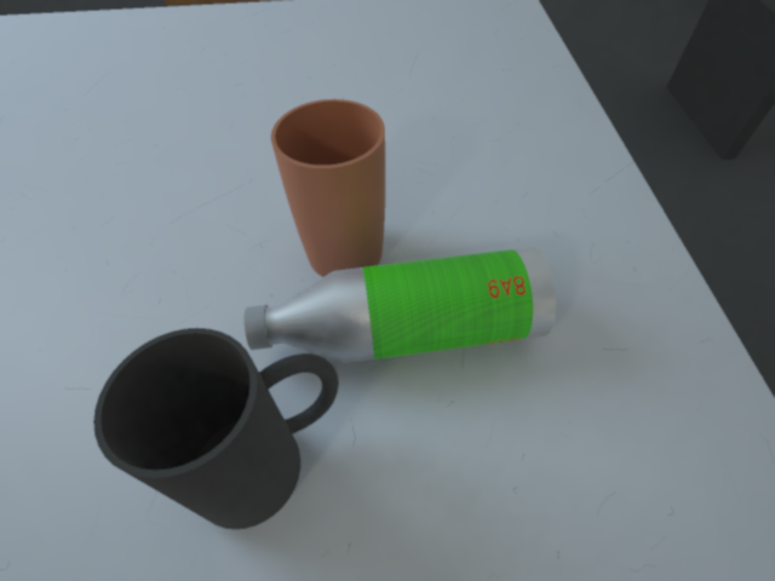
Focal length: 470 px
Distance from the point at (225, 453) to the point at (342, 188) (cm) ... 17.2
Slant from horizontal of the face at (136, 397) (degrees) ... 90
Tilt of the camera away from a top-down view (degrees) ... 36
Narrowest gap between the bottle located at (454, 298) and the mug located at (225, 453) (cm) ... 2.7
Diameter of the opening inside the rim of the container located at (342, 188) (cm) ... 6.9
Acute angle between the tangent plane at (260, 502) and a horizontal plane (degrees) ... 90
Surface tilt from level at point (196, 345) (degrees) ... 90
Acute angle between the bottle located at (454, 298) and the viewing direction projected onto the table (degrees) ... 84
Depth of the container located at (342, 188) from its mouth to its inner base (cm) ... 11.7
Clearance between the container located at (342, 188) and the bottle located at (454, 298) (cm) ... 2.0
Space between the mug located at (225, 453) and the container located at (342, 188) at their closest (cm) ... 10.6
